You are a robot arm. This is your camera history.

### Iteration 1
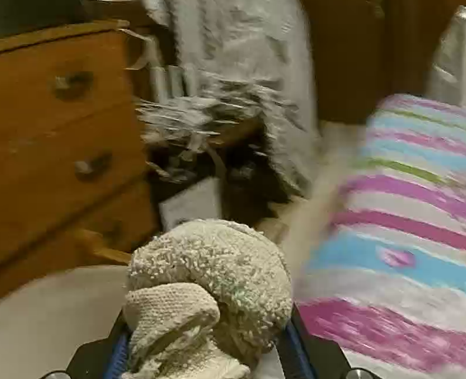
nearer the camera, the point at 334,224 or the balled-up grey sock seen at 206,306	The balled-up grey sock seen at 206,306.
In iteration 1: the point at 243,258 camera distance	9.6 centimeters.
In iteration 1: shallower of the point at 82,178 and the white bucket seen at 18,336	The white bucket seen at 18,336.

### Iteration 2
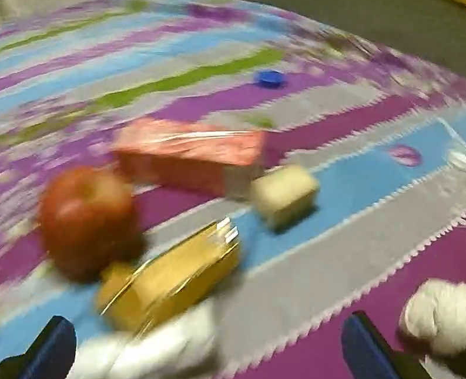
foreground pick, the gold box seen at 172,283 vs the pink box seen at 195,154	The gold box.
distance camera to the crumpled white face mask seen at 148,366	15.5 centimeters.
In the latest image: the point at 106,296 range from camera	17.7 centimeters.

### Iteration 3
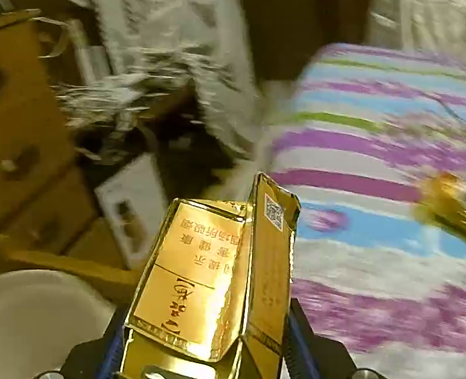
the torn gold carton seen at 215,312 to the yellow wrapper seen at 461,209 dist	32.2 centimeters.
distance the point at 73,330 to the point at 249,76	182.9 centimeters.
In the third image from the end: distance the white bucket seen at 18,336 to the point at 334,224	41.4 centimeters.
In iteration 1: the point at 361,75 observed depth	246.4 centimeters.
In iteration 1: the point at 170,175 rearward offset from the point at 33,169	42.0 centimeters.
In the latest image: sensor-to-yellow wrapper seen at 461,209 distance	31.3 centimeters.
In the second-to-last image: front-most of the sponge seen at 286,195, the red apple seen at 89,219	The red apple.
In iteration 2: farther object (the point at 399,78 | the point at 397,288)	The point at 399,78.
